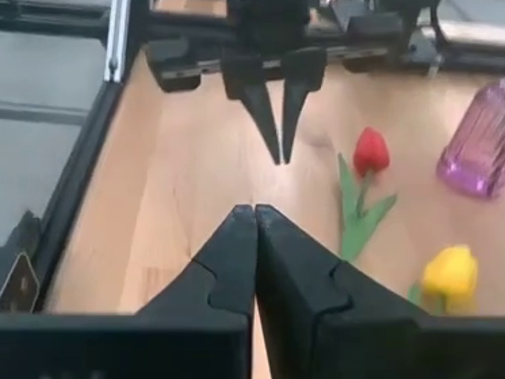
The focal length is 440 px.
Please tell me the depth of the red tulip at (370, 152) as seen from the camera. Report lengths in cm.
roughly 41.1 centimetres
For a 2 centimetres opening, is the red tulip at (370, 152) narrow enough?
no
